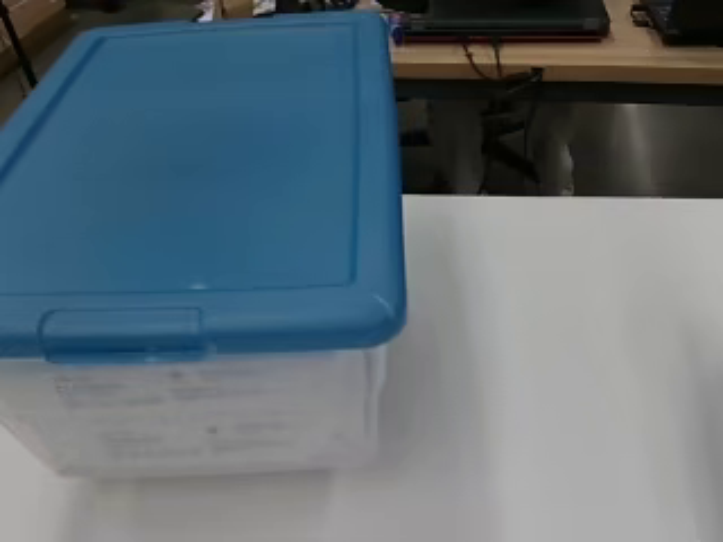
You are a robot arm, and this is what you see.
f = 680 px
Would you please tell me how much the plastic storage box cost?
Can't tell from the photo.
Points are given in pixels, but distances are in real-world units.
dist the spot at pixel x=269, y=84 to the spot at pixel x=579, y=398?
35.5 cm
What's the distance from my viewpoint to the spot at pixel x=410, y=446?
53.7 cm
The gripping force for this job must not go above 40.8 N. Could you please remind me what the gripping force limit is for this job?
The gripping force limit is 40.8 N.
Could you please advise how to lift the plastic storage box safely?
Support it from underneath, keeping it level.
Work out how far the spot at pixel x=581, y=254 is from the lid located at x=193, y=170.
40.4 cm
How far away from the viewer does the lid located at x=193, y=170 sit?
46.4 cm
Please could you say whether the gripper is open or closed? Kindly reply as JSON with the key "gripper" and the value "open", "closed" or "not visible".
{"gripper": "not visible"}
